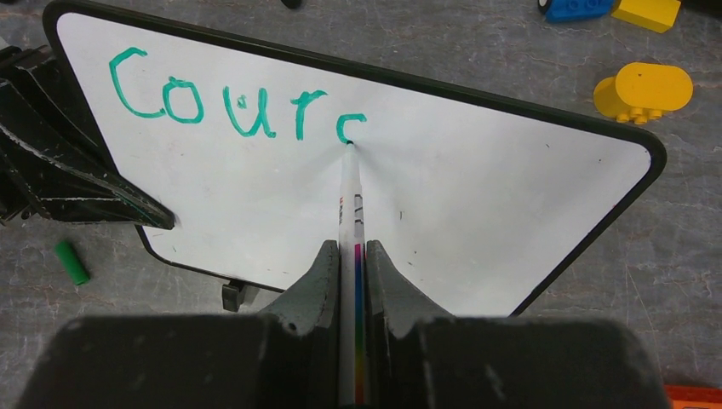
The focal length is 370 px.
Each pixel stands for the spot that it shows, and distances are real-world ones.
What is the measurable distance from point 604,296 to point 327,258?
315 millimetres

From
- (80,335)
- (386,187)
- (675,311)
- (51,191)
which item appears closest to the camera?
(80,335)

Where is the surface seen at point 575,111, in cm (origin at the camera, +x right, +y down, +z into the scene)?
(19.9, -8.7, 33.8)

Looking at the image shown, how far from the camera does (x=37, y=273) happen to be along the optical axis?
341mm

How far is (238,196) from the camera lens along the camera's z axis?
0.236m

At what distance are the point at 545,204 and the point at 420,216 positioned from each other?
0.221 feet

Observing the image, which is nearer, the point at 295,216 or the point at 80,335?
the point at 80,335

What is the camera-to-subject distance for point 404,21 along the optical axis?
34.7 cm

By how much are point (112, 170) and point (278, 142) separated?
12.6 cm

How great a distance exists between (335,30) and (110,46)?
0.718 feet

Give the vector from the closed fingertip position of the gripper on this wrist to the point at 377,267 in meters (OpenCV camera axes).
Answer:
(0.007, 0.002, -0.037)

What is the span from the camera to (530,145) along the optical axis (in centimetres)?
17.0

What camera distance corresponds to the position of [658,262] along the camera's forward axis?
1.071 feet

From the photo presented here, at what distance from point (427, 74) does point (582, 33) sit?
0.151 metres

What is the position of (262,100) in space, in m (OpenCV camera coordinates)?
(-0.048, -0.052, 0.181)

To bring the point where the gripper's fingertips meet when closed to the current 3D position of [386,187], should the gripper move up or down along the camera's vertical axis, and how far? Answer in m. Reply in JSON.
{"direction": "up", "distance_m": 0.028}

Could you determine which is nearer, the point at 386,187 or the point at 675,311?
the point at 386,187

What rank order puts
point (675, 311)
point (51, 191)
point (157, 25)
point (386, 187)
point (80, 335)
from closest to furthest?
point (80, 335), point (157, 25), point (386, 187), point (51, 191), point (675, 311)

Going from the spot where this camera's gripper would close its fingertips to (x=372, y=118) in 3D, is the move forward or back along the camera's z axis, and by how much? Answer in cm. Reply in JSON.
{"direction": "forward", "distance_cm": 2.7}

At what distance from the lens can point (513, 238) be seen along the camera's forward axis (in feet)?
0.709

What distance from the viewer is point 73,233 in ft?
1.126

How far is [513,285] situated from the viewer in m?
0.248

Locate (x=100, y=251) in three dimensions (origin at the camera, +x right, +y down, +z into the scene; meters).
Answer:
(-0.241, 0.043, 0.340)

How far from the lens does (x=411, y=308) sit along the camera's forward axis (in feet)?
0.267

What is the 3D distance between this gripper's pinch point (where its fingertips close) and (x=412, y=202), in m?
0.073

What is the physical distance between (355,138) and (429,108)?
0.040 m
